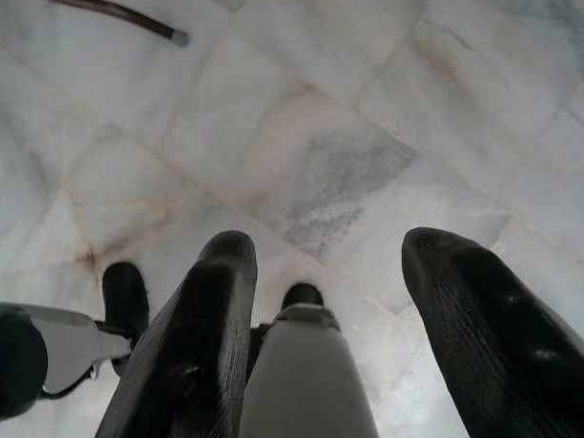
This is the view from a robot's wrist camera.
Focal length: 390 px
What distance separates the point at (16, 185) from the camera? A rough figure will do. 0.71 m.
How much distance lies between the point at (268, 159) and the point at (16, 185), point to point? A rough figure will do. 0.47 m.
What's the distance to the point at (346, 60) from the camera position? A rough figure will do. 0.68 m.
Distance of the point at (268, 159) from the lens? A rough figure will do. 0.67 m.
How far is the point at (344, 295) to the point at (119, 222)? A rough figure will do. 0.42 m.
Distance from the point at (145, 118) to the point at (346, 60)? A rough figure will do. 0.38 m.
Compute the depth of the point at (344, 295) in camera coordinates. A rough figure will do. 0.65 m.
